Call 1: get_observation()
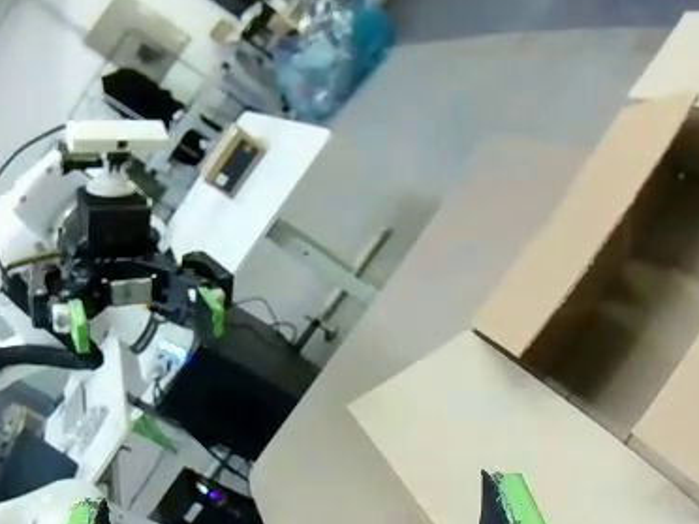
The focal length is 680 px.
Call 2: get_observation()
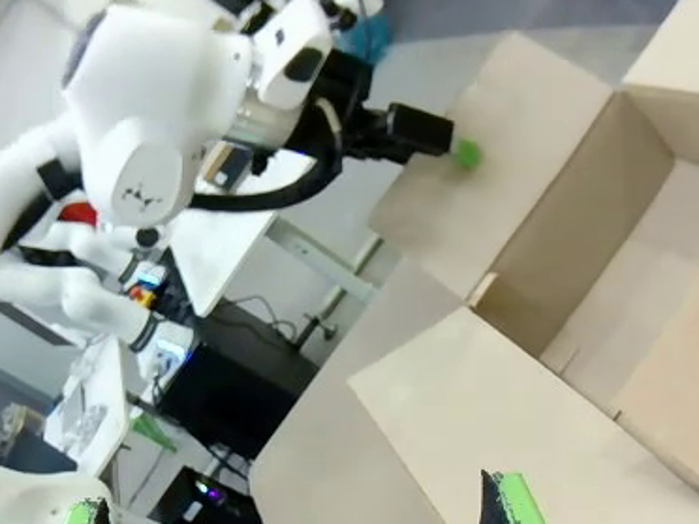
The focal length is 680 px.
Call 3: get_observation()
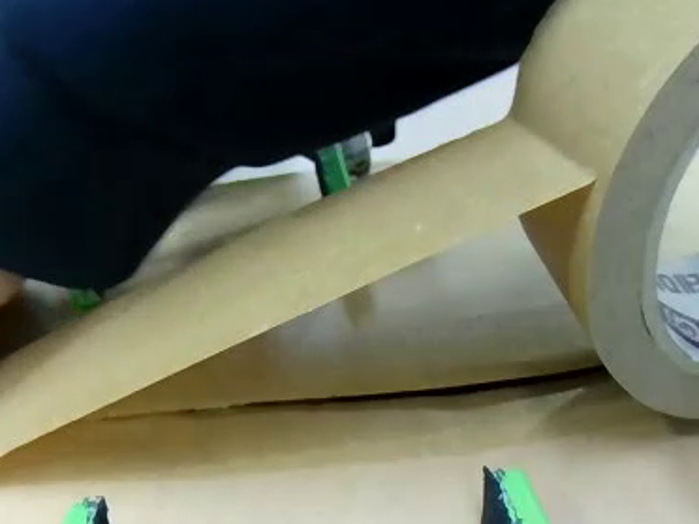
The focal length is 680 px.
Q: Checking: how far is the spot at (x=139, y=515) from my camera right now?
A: 0.15 m
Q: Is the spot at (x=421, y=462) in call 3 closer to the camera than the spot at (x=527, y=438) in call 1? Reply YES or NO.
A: YES
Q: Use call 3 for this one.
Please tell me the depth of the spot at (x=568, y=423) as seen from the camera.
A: 0.16 m
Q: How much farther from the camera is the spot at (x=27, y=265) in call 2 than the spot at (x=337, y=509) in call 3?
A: 1.74 m
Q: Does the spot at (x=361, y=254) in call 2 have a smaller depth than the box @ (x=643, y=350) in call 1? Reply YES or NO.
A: NO
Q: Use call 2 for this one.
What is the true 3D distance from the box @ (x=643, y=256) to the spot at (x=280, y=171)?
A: 1.26 m
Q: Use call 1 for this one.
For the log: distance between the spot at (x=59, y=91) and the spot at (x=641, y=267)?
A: 5.10 m
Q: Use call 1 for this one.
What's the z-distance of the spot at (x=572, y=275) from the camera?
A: 0.49 m
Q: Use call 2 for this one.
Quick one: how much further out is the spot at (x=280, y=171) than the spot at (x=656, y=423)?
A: 1.40 m
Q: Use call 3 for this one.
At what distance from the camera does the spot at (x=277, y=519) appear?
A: 0.14 m
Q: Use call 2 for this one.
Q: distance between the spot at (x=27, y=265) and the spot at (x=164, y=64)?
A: 1.64 m
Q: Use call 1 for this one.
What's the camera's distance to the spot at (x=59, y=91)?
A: 4.84 m
